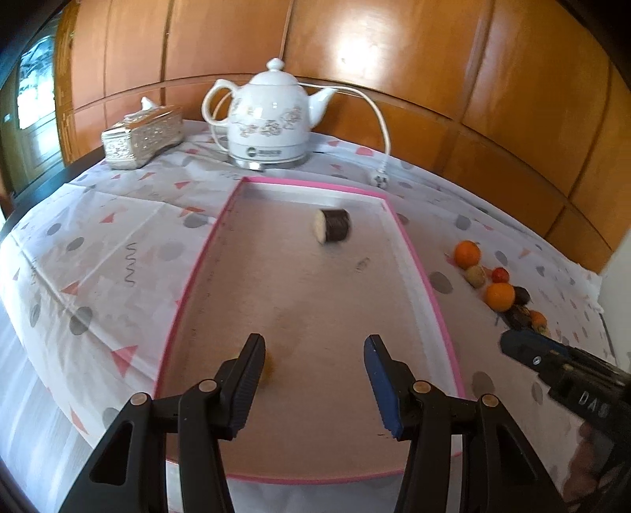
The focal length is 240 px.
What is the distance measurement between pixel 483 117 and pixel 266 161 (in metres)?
0.444

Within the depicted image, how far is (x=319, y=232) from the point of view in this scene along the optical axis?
0.796ft

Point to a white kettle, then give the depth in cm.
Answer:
(272, 122), 30.8 cm

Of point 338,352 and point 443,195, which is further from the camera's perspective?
point 443,195

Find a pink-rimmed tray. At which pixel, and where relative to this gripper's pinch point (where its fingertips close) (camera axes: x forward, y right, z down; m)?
(425, 286), offset (0.057, 0.094, -0.025)

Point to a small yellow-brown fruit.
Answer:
[269,365]

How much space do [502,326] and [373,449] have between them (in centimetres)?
21.0

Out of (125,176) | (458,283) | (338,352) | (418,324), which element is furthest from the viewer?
(125,176)

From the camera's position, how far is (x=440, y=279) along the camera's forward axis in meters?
0.241

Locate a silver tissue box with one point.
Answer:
(144,136)

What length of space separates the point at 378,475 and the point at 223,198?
1.047 feet

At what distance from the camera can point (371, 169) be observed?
0.429m

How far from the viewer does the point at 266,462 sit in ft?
0.347

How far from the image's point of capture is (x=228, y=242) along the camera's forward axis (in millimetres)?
225

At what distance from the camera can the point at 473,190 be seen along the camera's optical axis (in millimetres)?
435

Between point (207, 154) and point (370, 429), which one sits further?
point (207, 154)

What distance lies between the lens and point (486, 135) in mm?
343

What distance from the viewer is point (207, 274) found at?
0.183 metres

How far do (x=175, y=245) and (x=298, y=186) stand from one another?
0.159m

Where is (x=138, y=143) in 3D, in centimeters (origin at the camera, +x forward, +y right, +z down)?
(31.6, -33.0, -24.9)

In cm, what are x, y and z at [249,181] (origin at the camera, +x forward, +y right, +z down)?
(27.4, -7.8, -11.5)
